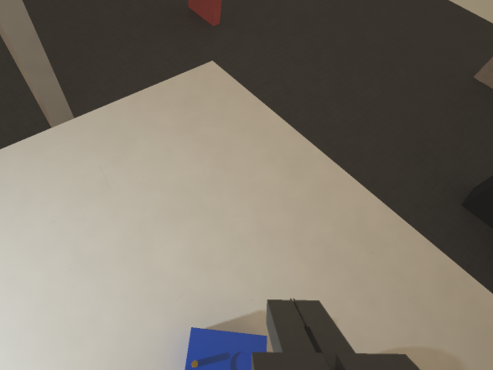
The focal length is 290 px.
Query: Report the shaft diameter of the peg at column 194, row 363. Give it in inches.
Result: approx. 0.3 in
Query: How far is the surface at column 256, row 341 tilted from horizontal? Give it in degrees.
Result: approx. 0°
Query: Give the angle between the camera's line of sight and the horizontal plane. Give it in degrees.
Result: approx. 55°
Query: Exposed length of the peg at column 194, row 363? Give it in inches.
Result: approx. 0.8 in
